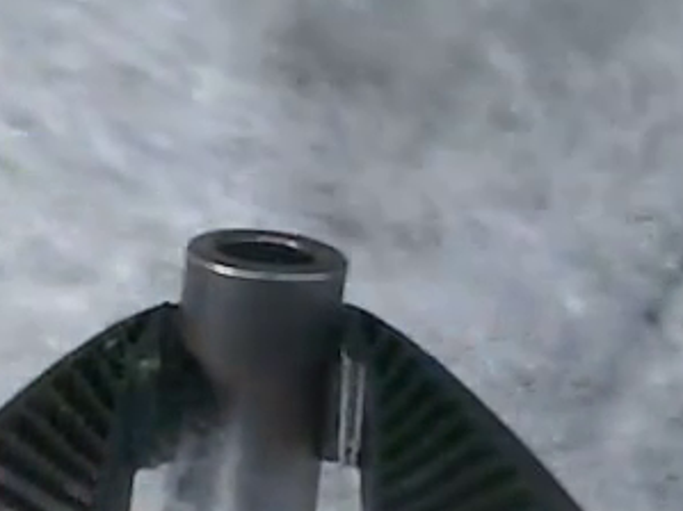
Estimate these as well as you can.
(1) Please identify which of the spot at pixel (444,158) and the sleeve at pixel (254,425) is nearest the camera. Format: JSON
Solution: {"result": "sleeve at pixel (254,425)"}
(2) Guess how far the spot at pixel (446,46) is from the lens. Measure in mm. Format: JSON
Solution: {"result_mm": 133}
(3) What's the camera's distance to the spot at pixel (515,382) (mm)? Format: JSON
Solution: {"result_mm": 159}
